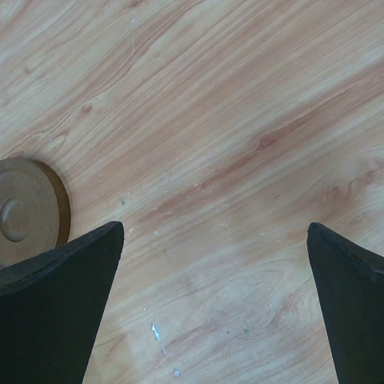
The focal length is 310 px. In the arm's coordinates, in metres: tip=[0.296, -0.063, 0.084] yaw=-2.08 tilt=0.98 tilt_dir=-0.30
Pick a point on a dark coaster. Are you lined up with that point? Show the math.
Dark coaster: pixel (18, 211)
Spot straight below the gripper: (249, 226)
Error right in the picture ≈ -0.214 m
Error up in the picture ≈ 0.011 m
Picture right, in the arm's axes = (cos(yaw), sin(yaw)) = (cos(-2.08), sin(-2.08)) = (-0.487, -0.873)
Picture up, in the arm's axes = (-sin(yaw), cos(yaw)) = (0.873, -0.487)
Move = error right × picture right + error up × picture up = -0.214 × (-0.487, -0.873) + 0.011 × (0.873, -0.487) = (0.114, 0.181) m
Goal = tip + move = (0.296, -0.063) + (0.114, 0.181) = (0.410, 0.118) m
Length of the move = √(0.114² + 0.181²) = 0.214 m
Lined up (within 0.02 m)? 0.214 ≥ 0.02, so no
